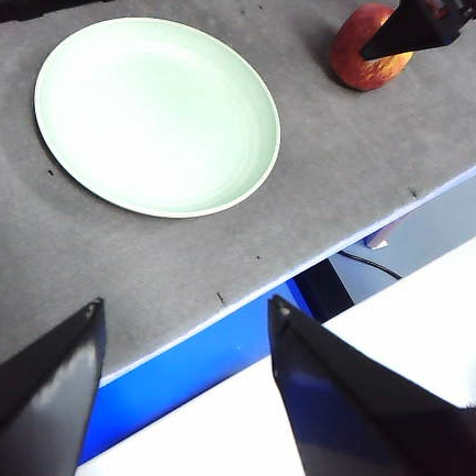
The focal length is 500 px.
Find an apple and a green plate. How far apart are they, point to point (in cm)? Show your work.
Apple: pixel (366, 75), depth ≈ 47.1 cm
Green plate: pixel (155, 115), depth ≈ 42.1 cm
Offset across the image ≈ 20.1 cm
Depth offset = 47.1 − 42.1 = 5.0 cm
Distance = √(offset across the image² + depth offset²) = √(20.1² + 5.0²) = 20.7 cm
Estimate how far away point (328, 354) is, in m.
0.097
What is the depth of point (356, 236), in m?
0.420
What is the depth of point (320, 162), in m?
0.445
